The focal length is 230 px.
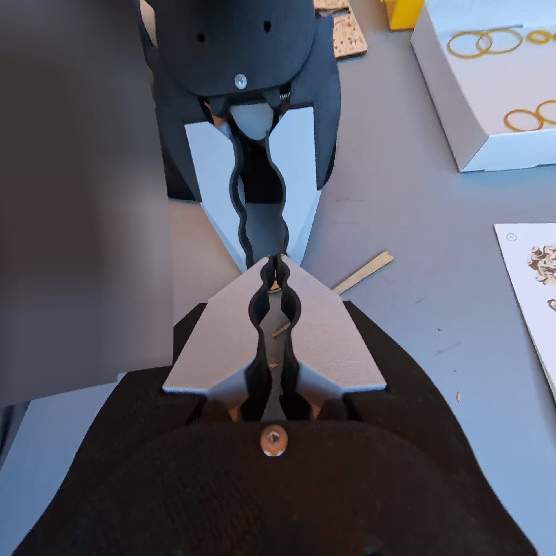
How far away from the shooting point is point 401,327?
0.513 ft

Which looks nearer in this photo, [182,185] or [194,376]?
[194,376]

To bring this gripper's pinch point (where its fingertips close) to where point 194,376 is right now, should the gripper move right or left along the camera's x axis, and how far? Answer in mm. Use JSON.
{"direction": "left", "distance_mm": 23}

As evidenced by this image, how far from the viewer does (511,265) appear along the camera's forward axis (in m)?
0.16

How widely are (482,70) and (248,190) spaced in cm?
26.2

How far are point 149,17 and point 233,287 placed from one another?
0.21m

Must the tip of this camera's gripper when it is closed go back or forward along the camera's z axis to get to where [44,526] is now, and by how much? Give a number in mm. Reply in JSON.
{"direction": "back", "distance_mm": 111}

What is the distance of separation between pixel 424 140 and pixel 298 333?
0.743 feet

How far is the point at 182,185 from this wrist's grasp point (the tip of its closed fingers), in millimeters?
115

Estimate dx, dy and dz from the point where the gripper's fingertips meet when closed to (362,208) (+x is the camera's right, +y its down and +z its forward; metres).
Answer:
(0.071, -0.044, 0.038)

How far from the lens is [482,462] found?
12.8 centimetres

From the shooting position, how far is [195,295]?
0.18 m

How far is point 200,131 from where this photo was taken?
12.6 cm

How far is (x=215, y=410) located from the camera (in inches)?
2.31

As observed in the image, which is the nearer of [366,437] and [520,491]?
[366,437]

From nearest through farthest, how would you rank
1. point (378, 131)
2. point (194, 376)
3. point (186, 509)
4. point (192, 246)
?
point (186, 509), point (194, 376), point (192, 246), point (378, 131)

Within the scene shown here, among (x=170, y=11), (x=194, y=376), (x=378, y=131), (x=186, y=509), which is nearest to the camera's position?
(x=186, y=509)

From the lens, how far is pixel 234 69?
110mm

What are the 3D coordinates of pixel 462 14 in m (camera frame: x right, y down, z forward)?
(0.187, -0.266, 0.236)

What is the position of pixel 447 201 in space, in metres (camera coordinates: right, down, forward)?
(0.134, -0.060, 0.185)

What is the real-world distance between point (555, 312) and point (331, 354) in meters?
0.18

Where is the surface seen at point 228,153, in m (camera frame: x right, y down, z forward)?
(-0.027, -0.069, 0.130)

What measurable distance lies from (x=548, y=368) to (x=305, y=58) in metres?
0.21

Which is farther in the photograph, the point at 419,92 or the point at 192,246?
the point at 419,92

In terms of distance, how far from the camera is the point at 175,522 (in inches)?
1.57

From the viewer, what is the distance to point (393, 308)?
0.530 ft

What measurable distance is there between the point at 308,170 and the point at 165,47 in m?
0.09
